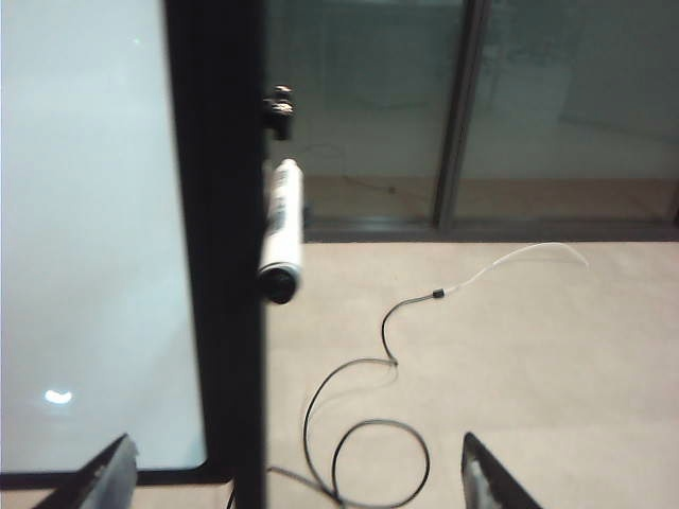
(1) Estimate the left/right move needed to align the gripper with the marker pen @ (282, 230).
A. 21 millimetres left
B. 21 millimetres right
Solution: A
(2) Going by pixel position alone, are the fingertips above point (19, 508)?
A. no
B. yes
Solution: B
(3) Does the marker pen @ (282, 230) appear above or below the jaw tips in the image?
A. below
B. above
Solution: B
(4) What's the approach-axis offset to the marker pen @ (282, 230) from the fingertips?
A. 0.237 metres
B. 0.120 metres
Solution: B
